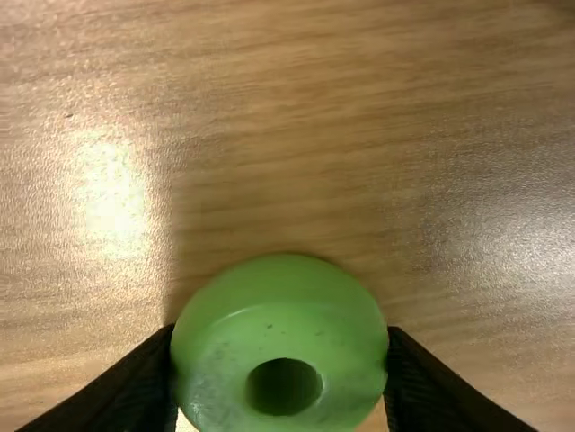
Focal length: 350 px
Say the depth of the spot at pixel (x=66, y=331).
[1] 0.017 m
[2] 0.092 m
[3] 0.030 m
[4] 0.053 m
2
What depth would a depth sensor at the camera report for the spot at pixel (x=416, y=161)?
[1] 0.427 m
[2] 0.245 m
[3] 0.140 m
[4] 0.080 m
4
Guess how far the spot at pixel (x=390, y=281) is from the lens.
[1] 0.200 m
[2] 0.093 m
2
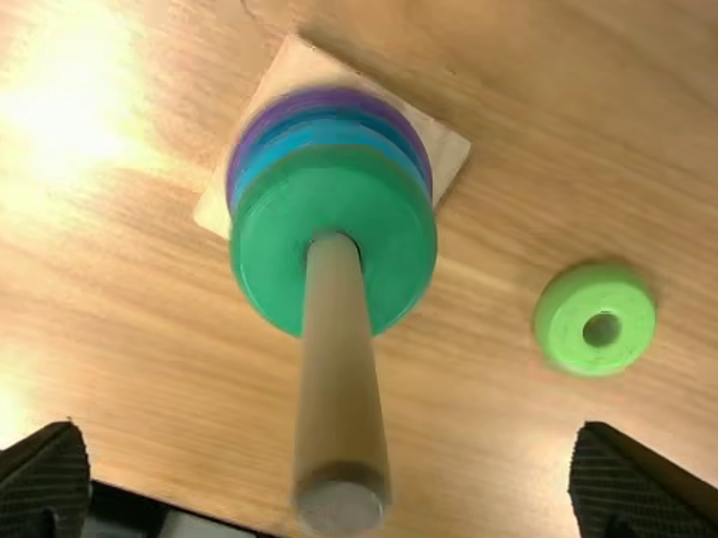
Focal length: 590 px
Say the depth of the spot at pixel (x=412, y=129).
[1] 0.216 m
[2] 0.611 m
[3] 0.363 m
1
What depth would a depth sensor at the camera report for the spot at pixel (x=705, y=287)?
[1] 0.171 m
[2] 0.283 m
2
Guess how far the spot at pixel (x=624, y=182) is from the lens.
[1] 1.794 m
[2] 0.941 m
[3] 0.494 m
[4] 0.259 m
4
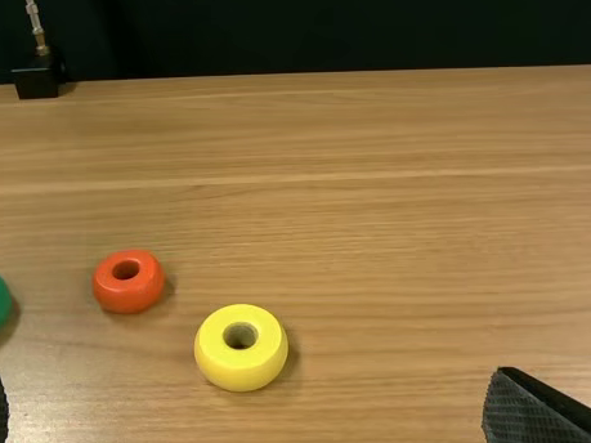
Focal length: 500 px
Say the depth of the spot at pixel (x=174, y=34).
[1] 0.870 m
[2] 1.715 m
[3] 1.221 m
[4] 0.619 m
4
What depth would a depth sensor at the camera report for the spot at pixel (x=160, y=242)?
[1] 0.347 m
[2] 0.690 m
1
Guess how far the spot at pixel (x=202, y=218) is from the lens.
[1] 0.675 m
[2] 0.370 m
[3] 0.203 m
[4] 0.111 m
2
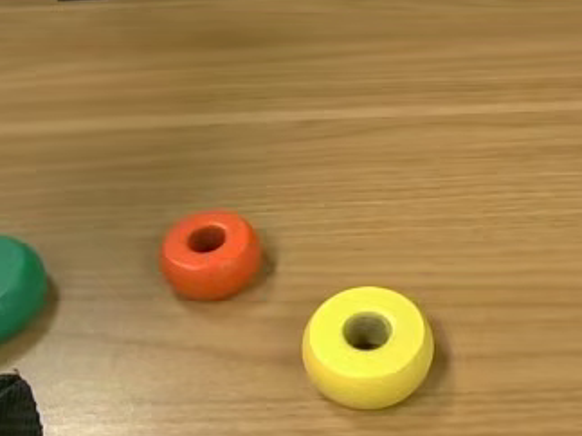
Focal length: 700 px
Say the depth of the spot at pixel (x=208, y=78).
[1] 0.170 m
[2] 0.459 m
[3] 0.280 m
2
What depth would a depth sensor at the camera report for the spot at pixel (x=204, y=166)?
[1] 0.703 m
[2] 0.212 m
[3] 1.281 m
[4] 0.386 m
4
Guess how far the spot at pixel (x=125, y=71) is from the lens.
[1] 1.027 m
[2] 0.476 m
2
